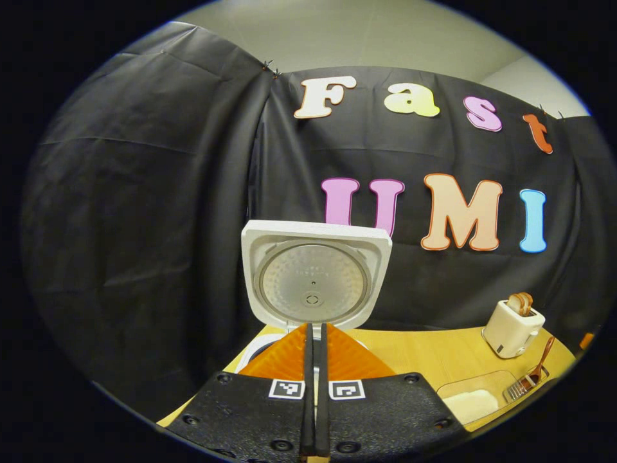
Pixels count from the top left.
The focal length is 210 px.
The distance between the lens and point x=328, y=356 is 94 millimetres.
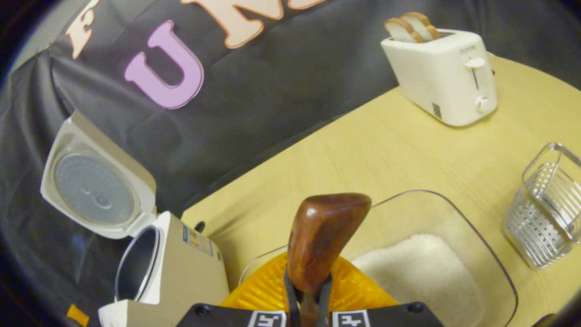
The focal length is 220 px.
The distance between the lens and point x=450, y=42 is 200 millimetres.
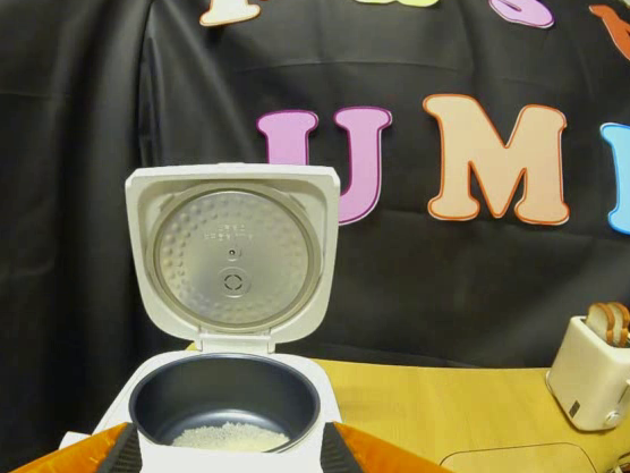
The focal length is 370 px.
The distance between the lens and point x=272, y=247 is 382 millimetres.
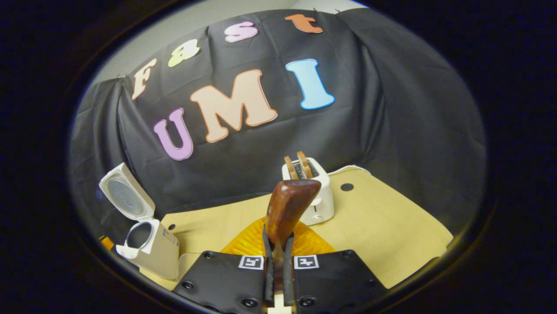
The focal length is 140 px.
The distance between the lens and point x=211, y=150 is 623 millimetres.
